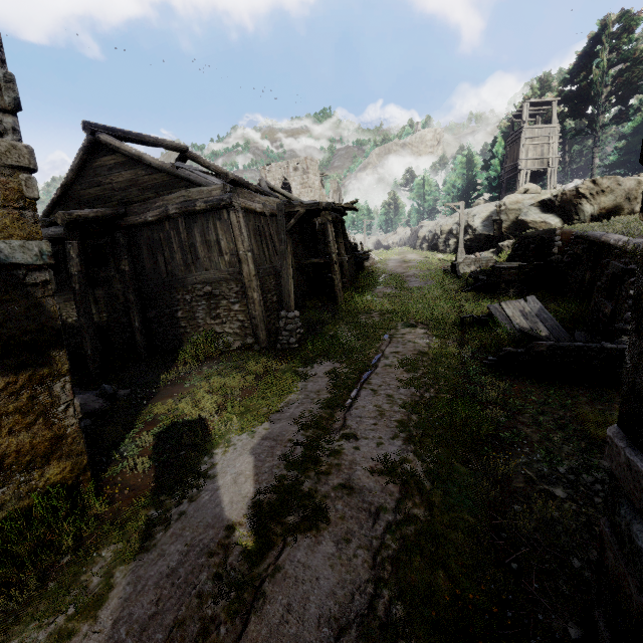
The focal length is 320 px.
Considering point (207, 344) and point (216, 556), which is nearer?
point (216, 556)

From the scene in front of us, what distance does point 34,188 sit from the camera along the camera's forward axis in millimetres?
4586

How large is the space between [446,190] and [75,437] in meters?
71.2

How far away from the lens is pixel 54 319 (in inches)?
193

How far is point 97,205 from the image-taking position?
12.4 meters

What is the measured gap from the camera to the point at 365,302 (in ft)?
48.6

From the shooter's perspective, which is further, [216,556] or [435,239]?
[435,239]

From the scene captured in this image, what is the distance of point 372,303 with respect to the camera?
14.4 m

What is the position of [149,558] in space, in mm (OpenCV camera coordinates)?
(-2190, 3007, 4086)

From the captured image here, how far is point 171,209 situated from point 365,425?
32.8 feet

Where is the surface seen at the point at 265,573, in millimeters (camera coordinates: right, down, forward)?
(-667, 3010, 3846)

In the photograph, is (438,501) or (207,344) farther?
(207,344)

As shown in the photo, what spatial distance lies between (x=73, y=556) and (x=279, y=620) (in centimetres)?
303

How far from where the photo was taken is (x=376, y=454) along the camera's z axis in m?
5.58

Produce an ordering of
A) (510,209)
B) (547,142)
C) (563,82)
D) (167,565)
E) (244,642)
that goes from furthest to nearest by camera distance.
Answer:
(563,82), (547,142), (510,209), (167,565), (244,642)

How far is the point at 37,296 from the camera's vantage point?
470cm

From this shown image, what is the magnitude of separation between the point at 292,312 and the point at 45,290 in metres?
6.93

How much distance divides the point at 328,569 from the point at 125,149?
13.6 m

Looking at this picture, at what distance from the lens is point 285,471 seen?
17.7 ft

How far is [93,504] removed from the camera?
16.3 ft

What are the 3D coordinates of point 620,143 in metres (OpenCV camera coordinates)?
(32.71, -19.52, 35.19)

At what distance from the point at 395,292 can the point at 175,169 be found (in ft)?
37.5

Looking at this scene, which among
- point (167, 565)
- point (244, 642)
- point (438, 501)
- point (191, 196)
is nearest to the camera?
point (244, 642)
